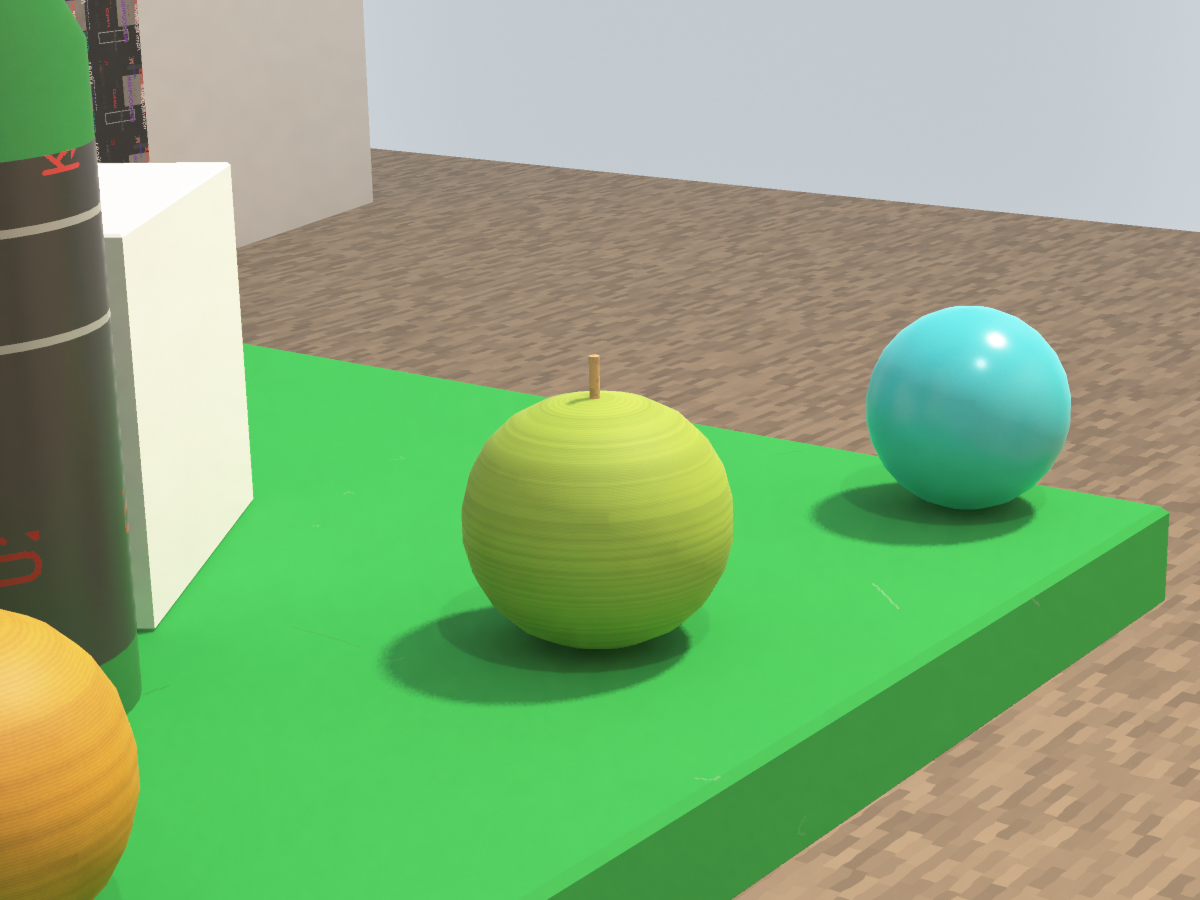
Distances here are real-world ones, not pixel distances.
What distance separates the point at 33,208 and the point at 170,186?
133mm

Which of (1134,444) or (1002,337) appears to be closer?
(1002,337)

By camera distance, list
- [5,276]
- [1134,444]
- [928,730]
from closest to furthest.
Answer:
[5,276]
[928,730]
[1134,444]

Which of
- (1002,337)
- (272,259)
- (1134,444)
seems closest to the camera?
(1002,337)

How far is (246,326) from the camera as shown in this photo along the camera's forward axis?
4.308 meters

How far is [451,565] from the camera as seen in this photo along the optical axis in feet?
1.970

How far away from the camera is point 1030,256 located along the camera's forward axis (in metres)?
4.772

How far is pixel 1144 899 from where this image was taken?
6.666ft

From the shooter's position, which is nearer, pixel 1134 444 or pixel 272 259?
pixel 1134 444

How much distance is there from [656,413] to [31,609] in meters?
0.148

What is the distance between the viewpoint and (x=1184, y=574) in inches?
112.37

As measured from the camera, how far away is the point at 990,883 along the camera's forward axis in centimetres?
206.8

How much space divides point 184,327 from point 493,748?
0.161 meters

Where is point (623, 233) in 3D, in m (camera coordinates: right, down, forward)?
(0.053, -0.490, 5.120)

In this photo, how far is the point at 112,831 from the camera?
390mm

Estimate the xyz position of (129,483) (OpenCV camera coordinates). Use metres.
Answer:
(-0.114, 0.008, 0.547)

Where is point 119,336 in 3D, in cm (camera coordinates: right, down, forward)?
(-11.4, -2.7, 53.7)

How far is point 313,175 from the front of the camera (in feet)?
17.461

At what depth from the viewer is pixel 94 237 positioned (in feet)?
1.581

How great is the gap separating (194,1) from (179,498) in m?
4.412

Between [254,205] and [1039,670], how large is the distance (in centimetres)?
464.9

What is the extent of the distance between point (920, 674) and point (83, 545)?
194 millimetres

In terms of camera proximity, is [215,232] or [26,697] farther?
[215,232]
